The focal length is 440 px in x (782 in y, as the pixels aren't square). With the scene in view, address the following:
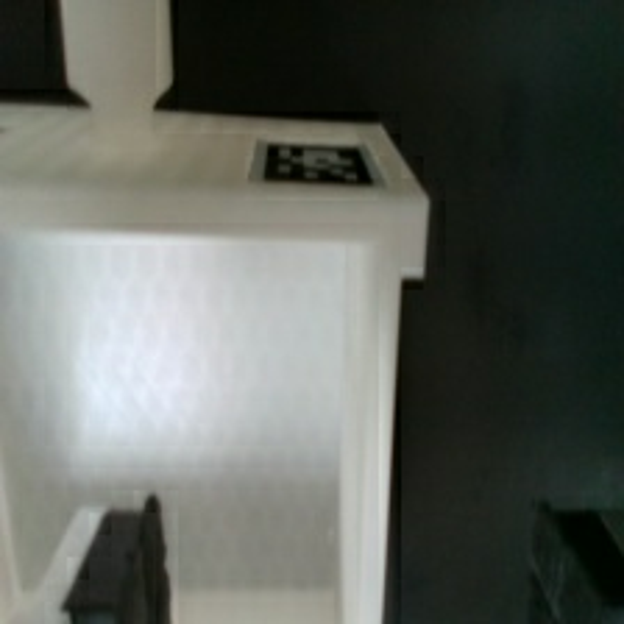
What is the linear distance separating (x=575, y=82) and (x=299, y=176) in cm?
8.0

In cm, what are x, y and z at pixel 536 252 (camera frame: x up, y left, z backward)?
(0.9, -6.1, -12.2)

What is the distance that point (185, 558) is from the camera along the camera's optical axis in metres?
0.135

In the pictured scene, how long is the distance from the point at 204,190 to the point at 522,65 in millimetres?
84

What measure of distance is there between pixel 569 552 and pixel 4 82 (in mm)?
135

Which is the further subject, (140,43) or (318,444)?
(318,444)

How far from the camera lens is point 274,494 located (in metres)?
0.132

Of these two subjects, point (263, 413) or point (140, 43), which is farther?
point (263, 413)

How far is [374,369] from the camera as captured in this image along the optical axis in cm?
7.7

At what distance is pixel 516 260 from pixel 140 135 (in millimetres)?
98

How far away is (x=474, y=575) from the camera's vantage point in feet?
0.471

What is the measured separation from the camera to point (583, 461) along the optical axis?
137mm

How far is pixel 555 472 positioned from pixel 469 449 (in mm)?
28

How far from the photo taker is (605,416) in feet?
0.439

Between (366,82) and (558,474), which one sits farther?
(558,474)

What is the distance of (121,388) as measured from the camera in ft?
0.402

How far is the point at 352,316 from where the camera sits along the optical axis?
0.338ft

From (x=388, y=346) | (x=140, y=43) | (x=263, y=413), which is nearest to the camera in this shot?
(x=388, y=346)

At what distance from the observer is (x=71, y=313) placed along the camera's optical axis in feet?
0.385

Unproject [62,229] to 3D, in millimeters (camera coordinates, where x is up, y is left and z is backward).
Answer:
(7, 40, -70)

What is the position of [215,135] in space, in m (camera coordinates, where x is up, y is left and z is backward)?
(0.021, 0.022, -0.097)

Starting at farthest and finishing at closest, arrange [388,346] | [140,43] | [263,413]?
1. [263,413]
2. [140,43]
3. [388,346]

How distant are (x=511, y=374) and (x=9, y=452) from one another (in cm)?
14.5
